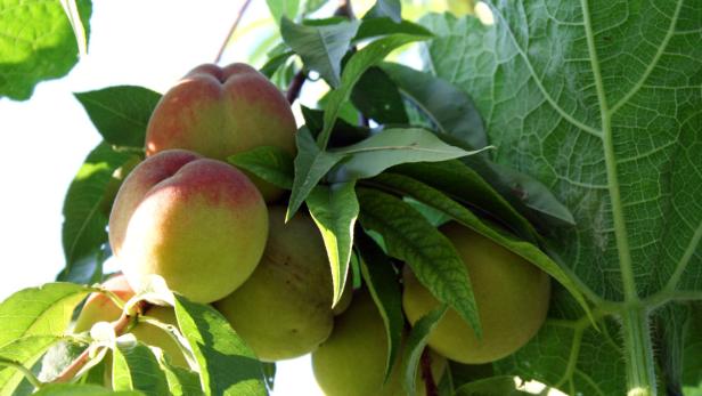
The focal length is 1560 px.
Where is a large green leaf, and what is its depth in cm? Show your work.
Position in the image: (421, 250)
Endpoints: (361, 187), (481, 332)
Size in pixels = √((481 - 361)² + (332 - 187)²) = 188 px
Actual size ≈ 8.5 cm
Depth = focal length × actual size / size in pixels = 1560 × 8.5 / 188 = 70.5 cm
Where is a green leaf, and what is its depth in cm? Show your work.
Position in the image: (481, 228)
Endpoints: (383, 174), (588, 308)
Size in pixels = √((588 - 383)² + (308 - 174)²) = 245 px
Actual size ≈ 11.0 cm
Depth = focal length × actual size / size in pixels = 1560 × 11.0 / 245 = 70.0 cm
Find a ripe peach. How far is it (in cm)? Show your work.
Position in the image: (188, 225)
Endpoints: (114, 202), (262, 248)
Size in pixels = √((262 - 114)² + (248 - 202)²) = 155 px
Actual size ≈ 6.7 cm
Depth = focal length × actual size / size in pixels = 1560 × 6.7 / 155 = 67.4 cm
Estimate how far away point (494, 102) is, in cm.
82.3
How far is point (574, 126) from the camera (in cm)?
77.5
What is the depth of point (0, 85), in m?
0.809
